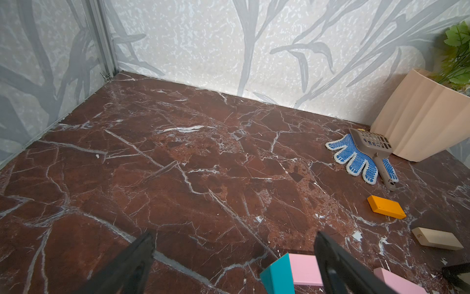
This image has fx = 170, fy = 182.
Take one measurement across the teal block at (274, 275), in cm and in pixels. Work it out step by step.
Real size: about 3.7 cm
Edge pixels: (261, 278), (291, 273)
Size in the image = sqrt((291 - 261)^2 + (278 - 273)^2) = 30 px
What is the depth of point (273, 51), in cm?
47.4
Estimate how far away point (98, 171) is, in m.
0.256
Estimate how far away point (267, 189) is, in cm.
30.2
